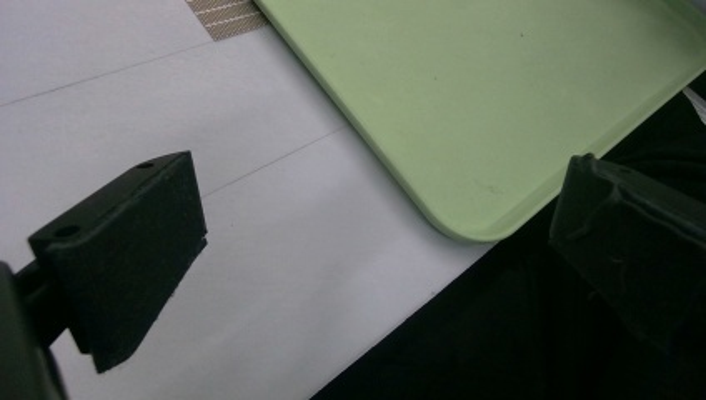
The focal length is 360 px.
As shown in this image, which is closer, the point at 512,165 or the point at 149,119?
the point at 149,119

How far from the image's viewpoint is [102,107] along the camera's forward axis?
0.613 ft

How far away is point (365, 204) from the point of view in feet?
0.651

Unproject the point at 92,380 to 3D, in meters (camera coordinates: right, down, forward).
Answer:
(-0.100, 0.070, 0.137)

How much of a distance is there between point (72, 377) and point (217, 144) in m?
0.118

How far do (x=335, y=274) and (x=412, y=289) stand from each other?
4.0 centimetres

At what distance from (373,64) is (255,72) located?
7.7 centimetres

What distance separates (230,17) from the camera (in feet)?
0.769

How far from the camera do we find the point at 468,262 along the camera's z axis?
0.648 ft

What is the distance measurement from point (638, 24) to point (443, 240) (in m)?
0.313

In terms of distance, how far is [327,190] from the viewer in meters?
0.196

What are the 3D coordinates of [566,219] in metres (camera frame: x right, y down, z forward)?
(0.051, 0.005, 0.085)

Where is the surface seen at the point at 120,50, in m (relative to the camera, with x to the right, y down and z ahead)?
(-0.132, -0.085, 0.204)

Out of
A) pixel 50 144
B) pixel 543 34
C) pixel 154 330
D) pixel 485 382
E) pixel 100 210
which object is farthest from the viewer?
pixel 543 34

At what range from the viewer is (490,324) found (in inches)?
8.08

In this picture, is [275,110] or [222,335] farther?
[275,110]

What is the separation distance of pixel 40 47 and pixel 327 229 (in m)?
0.184

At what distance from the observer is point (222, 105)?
0.670 feet

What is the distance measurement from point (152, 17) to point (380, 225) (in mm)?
189

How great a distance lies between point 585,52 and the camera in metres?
0.296

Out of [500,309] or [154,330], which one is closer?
[154,330]

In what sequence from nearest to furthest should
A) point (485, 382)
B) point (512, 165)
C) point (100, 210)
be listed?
point (100, 210), point (485, 382), point (512, 165)

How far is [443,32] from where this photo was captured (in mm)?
268
